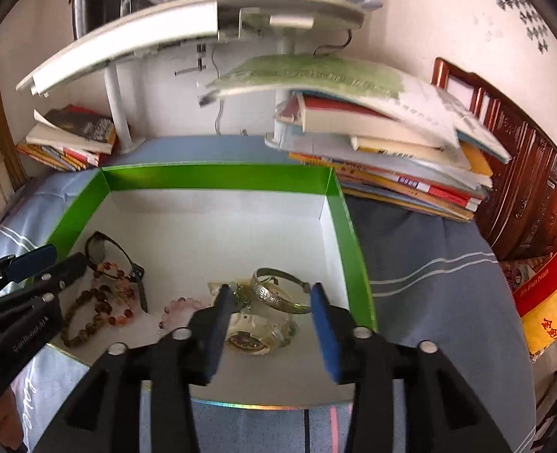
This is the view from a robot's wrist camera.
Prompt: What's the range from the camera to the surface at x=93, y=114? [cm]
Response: 37.2cm

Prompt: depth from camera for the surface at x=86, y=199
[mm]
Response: 193mm

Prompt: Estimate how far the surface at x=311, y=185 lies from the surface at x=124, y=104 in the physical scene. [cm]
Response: 49.3cm

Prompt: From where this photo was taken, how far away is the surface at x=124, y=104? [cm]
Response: 39.8cm

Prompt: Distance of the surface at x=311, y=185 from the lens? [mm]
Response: 241mm

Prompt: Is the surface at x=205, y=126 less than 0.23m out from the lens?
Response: No

